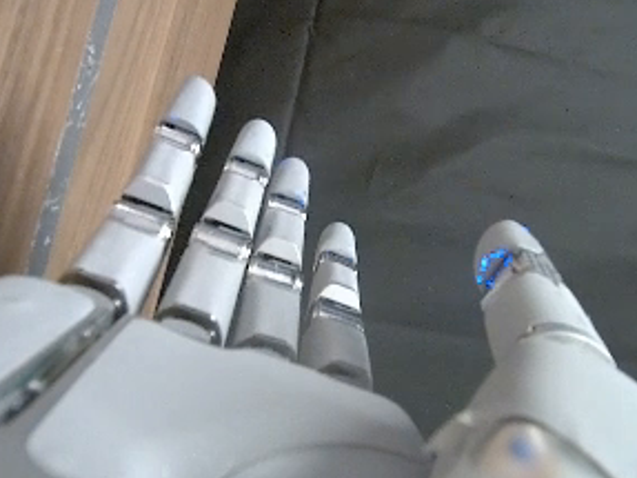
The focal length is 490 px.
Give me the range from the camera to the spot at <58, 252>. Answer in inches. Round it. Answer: 10 in
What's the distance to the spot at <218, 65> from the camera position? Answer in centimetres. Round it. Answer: 52 cm
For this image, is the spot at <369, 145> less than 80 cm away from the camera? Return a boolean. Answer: True
